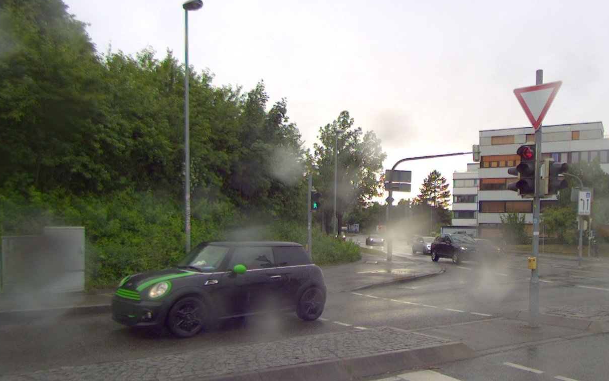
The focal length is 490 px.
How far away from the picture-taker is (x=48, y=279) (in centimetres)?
1156

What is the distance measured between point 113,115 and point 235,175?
753 centimetres

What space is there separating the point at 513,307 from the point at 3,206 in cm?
1275

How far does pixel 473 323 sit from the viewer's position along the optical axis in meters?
8.22

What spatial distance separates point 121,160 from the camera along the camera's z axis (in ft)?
57.5

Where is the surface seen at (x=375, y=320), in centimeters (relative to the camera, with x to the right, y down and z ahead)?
(125, 220, 846)

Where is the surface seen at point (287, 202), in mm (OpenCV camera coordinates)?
(-920, 705, 28345)

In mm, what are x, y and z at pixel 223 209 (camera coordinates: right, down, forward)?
(-3168, 751, 20028)

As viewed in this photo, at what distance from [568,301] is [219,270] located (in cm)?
825

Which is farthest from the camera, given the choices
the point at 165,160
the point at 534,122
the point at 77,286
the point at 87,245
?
the point at 165,160

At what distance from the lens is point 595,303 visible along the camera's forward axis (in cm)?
969

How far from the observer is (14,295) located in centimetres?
1104

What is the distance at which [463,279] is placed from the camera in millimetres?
16876

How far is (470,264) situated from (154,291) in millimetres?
19678

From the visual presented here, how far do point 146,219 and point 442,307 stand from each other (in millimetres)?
10524

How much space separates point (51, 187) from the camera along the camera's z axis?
14.8 m

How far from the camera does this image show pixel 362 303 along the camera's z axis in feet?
34.8

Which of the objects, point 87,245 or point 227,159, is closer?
point 87,245

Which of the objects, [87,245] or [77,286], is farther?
[87,245]

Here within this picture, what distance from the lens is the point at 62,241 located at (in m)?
11.8

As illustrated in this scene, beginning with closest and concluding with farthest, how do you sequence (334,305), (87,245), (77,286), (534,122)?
(534,122), (334,305), (77,286), (87,245)

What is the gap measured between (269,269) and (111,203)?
8.69 meters

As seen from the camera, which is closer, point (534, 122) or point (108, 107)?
point (534, 122)
